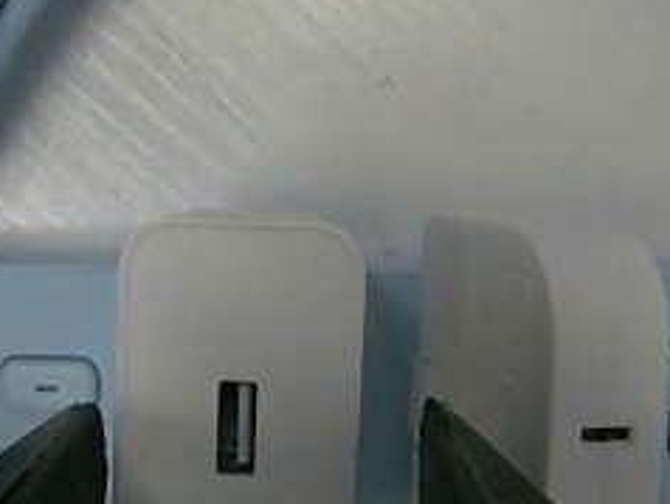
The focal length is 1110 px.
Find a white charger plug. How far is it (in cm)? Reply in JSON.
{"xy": [237, 308], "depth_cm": 13.6}
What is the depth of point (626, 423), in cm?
13.8
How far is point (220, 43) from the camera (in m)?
0.212
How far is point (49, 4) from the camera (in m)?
0.212
